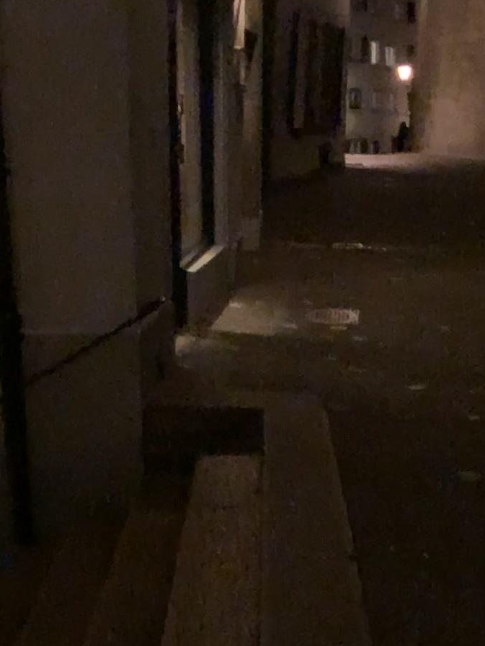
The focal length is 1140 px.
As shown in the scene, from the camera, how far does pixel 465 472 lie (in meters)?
4.36

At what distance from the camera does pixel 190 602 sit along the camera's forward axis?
3.69 meters

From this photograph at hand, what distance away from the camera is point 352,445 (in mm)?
4686

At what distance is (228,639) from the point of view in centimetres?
328

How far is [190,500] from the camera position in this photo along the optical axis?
191 inches
